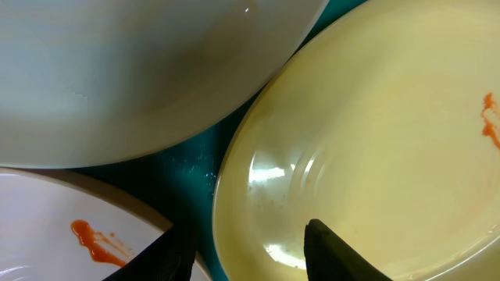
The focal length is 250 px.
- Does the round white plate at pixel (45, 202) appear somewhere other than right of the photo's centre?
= yes
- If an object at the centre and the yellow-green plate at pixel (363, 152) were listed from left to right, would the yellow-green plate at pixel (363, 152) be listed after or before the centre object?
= after
